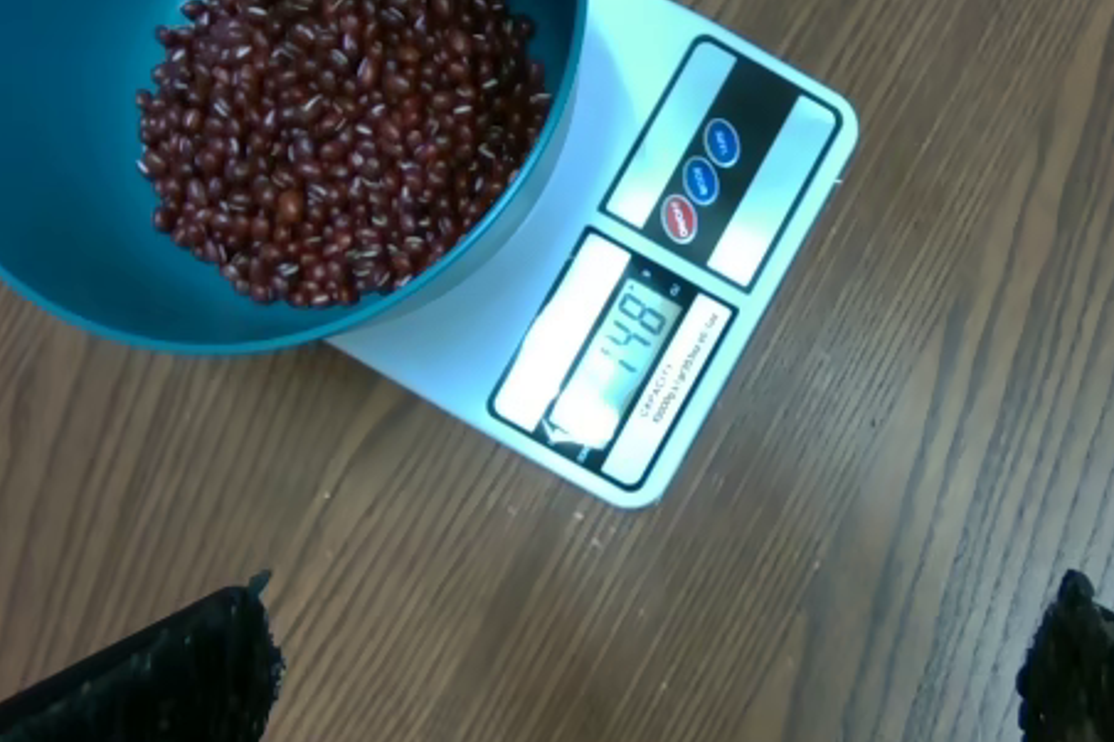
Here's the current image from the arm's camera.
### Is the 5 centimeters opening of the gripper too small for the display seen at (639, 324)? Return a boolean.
False

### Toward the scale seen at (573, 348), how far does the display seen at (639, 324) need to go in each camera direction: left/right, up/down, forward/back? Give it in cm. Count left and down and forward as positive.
[2.1, 0.8, 0.0]

